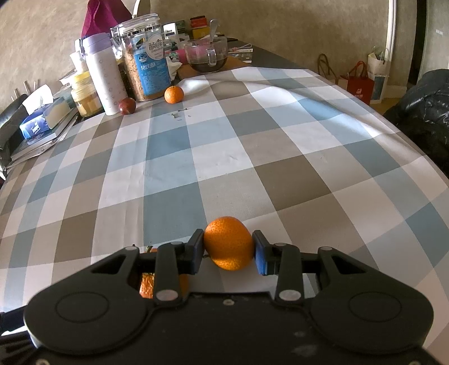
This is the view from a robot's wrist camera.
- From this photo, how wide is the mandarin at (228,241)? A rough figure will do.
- about 1 in
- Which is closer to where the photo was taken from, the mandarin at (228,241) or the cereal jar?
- the mandarin
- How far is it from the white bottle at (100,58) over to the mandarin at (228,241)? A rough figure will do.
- about 17 in
